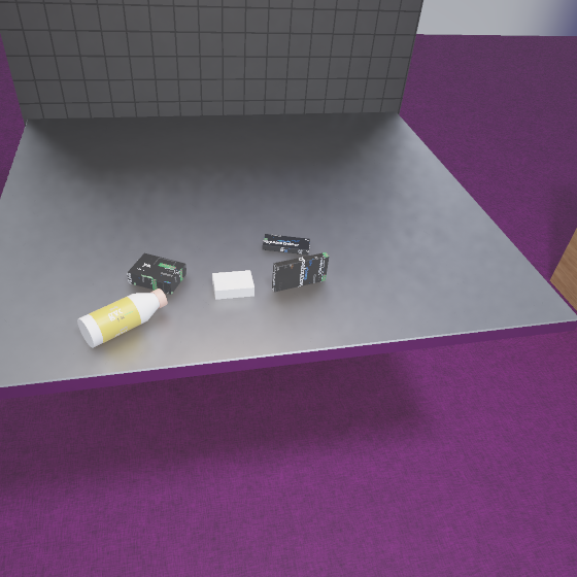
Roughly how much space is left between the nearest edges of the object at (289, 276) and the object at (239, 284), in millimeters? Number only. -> 34
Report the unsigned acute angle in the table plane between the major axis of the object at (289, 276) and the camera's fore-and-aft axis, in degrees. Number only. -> 63
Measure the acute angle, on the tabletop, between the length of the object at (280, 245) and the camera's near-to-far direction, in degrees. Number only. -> 88
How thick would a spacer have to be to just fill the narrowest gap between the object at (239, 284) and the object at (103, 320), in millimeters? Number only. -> 83
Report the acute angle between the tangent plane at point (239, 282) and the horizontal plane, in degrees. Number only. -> 1
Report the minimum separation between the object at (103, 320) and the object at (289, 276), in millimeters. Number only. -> 185
